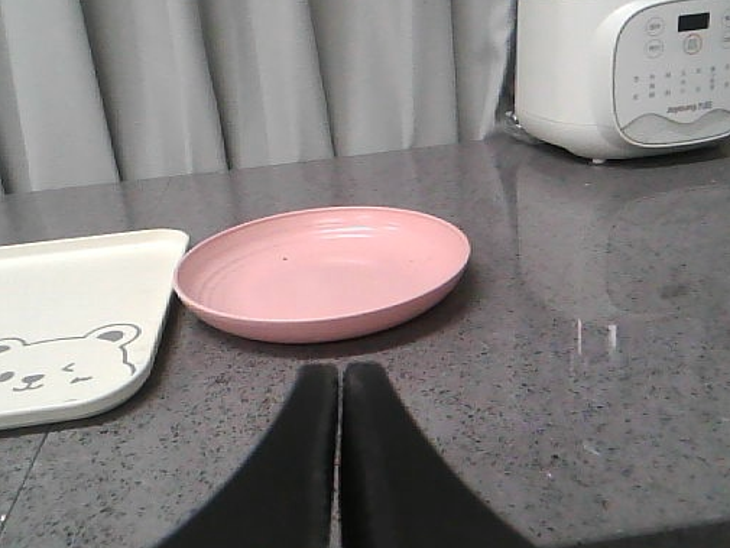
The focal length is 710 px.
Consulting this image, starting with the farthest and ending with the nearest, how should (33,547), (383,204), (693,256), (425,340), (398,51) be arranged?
(398,51) → (383,204) → (693,256) → (425,340) → (33,547)

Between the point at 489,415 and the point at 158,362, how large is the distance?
194mm

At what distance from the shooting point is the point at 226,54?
32.64 inches

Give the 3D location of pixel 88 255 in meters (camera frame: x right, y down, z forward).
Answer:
(-0.227, -0.015, 0.586)

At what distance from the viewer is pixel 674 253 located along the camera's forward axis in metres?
0.511

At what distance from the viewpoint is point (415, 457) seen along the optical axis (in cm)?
8.8

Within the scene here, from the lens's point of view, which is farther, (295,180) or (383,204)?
(295,180)

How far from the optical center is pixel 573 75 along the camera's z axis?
69.6 centimetres

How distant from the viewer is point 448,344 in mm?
415

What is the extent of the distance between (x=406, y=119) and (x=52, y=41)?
412 mm

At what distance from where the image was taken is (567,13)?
0.683 metres

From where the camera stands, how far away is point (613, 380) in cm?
36.8

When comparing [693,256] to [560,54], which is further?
[560,54]

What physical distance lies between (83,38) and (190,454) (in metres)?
0.597

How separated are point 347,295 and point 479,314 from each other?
8.8 cm

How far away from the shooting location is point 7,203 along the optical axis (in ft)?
2.607

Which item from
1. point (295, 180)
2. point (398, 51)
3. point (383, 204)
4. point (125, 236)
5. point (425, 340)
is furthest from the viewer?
point (398, 51)

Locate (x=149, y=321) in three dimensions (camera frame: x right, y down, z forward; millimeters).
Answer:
(-139, 31, 461)

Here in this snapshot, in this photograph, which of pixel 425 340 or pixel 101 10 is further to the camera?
pixel 101 10

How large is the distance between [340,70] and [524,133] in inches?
9.07

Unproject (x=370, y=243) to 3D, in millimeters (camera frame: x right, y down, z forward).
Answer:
(5, -23, 550)

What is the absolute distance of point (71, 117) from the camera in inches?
31.76

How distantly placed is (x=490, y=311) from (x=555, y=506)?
171mm
